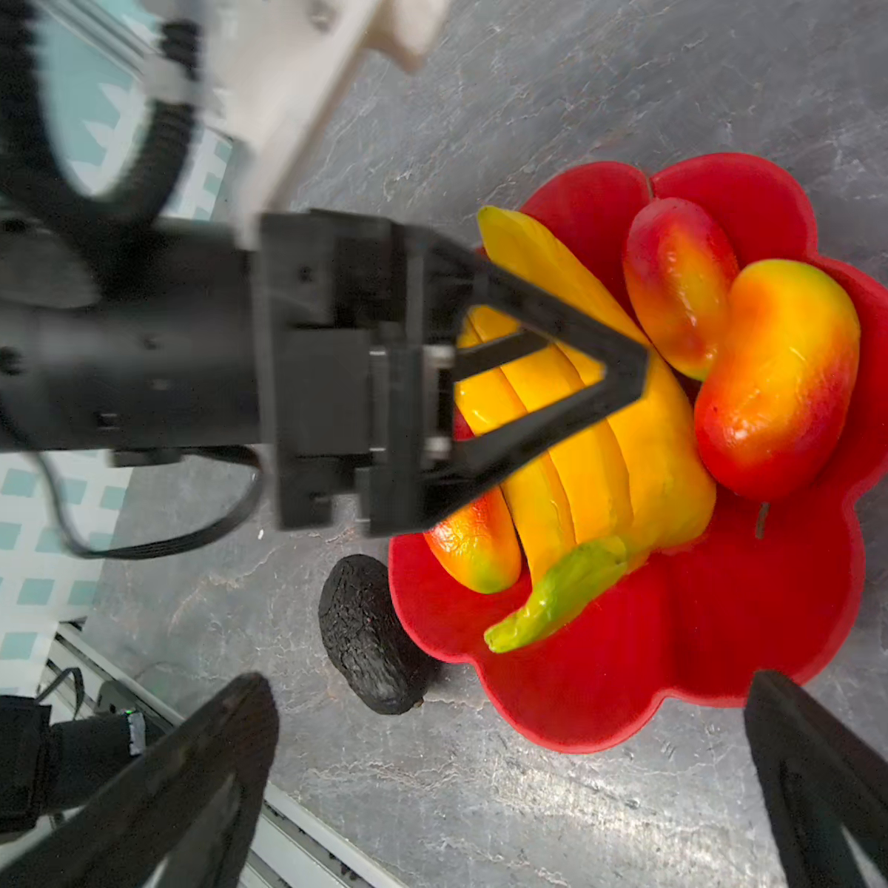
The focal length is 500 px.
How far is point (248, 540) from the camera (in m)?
0.45
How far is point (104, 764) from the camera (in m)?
0.41
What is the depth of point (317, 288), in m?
0.10
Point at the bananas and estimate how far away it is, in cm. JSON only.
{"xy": [594, 482], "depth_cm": 21.8}
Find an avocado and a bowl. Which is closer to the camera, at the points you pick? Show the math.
Avocado: at (370, 638), depth ~ 27.2 cm
Bowl: at (774, 615), depth ~ 17.8 cm
Depths: 17.8 < 27.2
Closer to the camera: bowl
